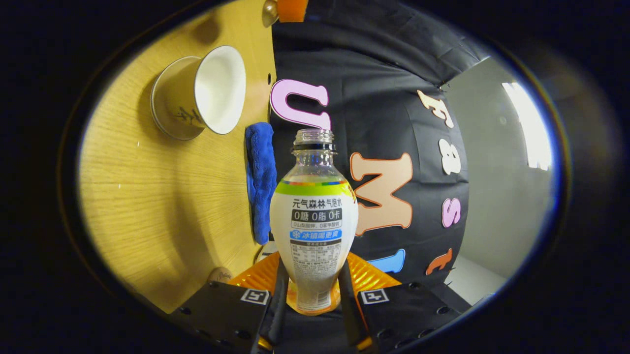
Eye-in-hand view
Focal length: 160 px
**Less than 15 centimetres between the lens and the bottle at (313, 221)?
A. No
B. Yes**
B

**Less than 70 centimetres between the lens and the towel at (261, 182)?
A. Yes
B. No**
A

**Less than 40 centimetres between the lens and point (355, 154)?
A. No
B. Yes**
A

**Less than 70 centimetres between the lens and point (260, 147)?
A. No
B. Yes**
B

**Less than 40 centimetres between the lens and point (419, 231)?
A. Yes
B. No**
B

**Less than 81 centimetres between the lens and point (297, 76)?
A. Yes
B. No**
A

